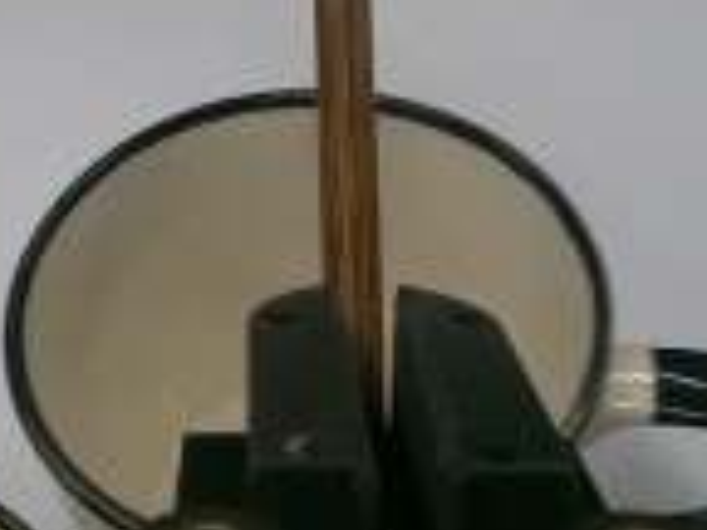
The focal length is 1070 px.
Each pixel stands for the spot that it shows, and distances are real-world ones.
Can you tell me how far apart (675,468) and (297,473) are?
0.633 ft

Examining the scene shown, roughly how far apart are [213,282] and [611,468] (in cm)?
10.6

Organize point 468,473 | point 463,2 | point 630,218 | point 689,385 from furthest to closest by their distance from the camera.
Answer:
1. point 463,2
2. point 630,218
3. point 689,385
4. point 468,473

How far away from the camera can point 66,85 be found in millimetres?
324

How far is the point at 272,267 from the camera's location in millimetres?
207

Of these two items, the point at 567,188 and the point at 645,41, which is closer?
the point at 567,188

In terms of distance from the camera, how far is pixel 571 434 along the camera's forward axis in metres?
0.137

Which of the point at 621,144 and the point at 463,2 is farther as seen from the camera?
the point at 463,2

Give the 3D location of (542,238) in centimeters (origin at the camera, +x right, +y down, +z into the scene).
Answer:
(2.9, -0.4, 17.2)

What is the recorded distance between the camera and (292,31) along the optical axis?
33.9 centimetres

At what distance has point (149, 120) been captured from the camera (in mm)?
315

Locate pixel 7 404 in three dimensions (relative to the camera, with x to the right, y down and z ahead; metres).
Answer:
(-0.086, 0.035, 0.256)

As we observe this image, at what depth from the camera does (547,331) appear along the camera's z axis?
17.1 cm

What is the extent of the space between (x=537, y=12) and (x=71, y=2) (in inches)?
5.95

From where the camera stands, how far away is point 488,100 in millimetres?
320

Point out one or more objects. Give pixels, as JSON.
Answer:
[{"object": "thin wooden stick", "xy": [346, 22]}]

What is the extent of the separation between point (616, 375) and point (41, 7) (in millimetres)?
254

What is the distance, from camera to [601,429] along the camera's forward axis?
163 mm
